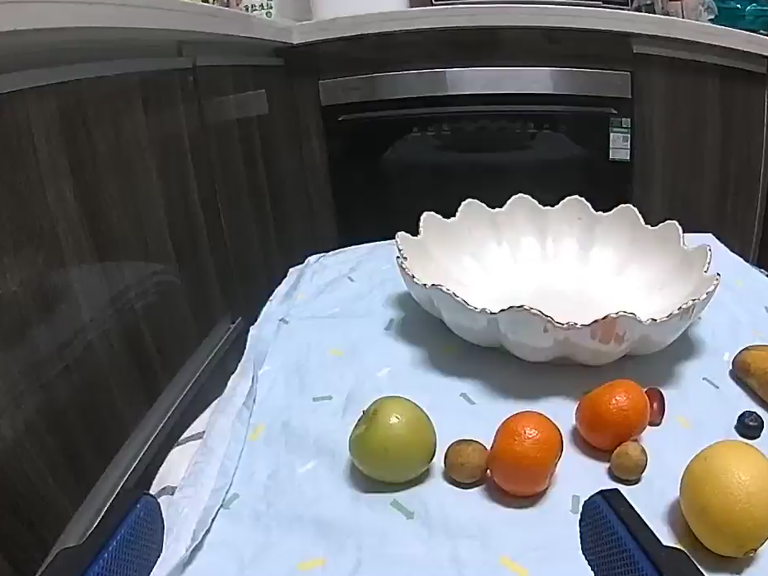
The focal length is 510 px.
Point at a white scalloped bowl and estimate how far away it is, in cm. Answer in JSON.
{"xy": [571, 281], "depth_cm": 48.5}
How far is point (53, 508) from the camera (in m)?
0.306
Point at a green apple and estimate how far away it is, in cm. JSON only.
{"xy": [393, 441], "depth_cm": 26.2}
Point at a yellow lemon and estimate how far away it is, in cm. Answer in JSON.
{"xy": [731, 481], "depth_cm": 18.7}
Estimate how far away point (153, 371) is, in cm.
45.5
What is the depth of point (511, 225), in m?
0.527
